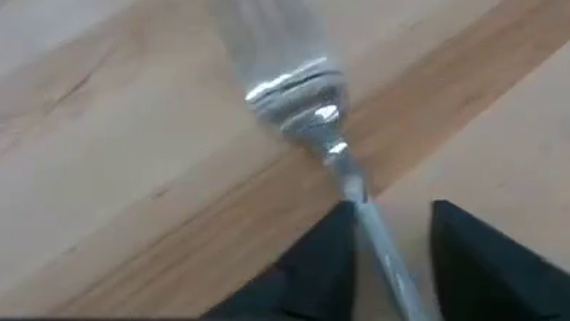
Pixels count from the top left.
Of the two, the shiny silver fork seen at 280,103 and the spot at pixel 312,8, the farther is the spot at pixel 312,8.
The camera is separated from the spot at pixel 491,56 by 0.132 m.
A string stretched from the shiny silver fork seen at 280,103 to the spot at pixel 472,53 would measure 0.059 m.
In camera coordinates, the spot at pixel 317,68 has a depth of 0.138 m.
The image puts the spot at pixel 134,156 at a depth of 0.134 m.
